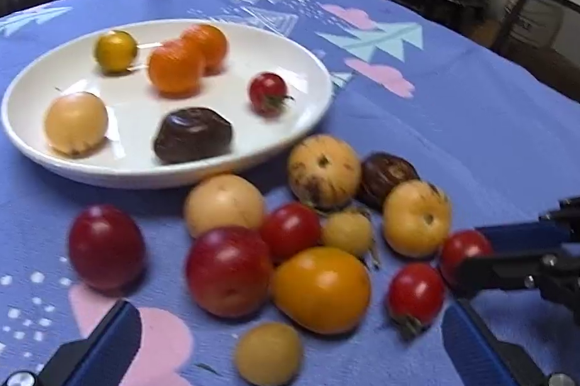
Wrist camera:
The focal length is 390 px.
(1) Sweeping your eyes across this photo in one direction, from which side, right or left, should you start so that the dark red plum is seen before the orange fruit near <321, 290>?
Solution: left
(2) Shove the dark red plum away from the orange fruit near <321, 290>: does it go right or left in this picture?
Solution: left
